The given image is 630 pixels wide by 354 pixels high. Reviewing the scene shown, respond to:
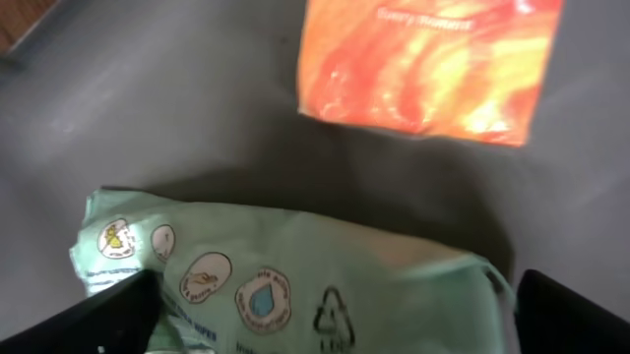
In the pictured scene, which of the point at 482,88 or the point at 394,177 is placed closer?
the point at 482,88

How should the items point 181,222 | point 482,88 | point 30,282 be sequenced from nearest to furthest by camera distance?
point 482,88 → point 181,222 → point 30,282

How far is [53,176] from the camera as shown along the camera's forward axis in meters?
0.111

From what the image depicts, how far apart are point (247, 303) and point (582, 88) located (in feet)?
0.360

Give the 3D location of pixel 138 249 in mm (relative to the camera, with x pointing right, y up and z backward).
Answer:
(-52, -21, -93)

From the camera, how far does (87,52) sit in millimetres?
99

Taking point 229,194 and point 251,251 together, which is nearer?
point 251,251

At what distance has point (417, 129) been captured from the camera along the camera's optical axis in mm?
75

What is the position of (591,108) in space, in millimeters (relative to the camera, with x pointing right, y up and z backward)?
(79, 20, -91)

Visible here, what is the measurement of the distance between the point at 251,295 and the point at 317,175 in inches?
1.61

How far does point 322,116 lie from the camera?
0.255 feet

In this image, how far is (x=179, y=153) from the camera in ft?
0.346

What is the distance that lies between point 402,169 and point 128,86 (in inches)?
3.60

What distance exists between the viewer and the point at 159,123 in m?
0.104

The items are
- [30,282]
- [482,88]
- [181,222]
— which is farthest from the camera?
[30,282]

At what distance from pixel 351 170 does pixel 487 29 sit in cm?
5.1

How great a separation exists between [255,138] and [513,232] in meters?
0.087

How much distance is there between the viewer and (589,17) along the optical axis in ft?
0.282

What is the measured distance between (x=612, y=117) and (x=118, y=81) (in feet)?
0.490

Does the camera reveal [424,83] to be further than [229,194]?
No

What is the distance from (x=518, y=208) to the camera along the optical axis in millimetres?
98

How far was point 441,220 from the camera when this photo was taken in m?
0.102

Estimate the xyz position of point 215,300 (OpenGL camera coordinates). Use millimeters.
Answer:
(-26, -32, -83)
